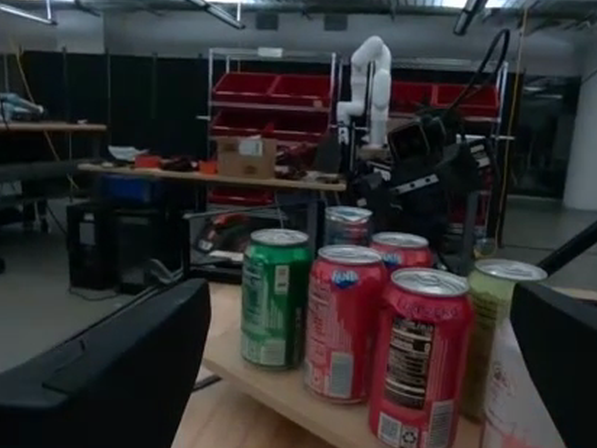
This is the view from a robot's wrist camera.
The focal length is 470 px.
the depth at the spot at <571, 150>? Answer: about 492 centimetres
How much further from the camera does the spot at <29, 234> appear to be than the spot at <239, 180>? Answer: about 133 centimetres
Could you estimate how far the spot at <391, 197> is from the camera? Answer: about 59 centimetres
checking depth order, the spot at <390, 283> or the spot at <103, 119> nearer the camera? Answer: the spot at <390, 283>
the depth at the spot at <503, 239>? Answer: about 408 centimetres
what is distance between the spot at <103, 119> and the spot at <239, 180> Answer: about 194 centimetres
